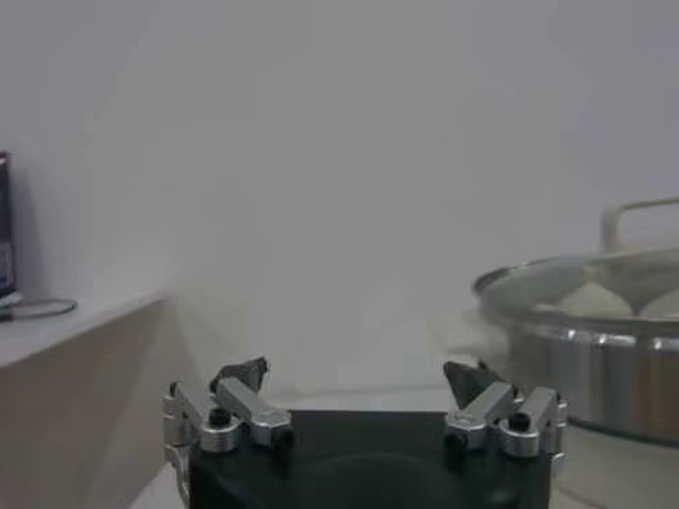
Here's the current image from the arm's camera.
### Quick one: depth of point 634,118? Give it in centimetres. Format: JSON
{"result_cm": 65.2}

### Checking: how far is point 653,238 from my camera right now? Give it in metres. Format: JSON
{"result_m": 0.660}

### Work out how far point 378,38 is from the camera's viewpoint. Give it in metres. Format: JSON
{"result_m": 0.713}

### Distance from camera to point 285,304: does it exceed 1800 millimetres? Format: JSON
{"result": false}

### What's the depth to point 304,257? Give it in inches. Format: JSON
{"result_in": 29.7}

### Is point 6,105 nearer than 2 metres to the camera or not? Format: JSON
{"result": true}

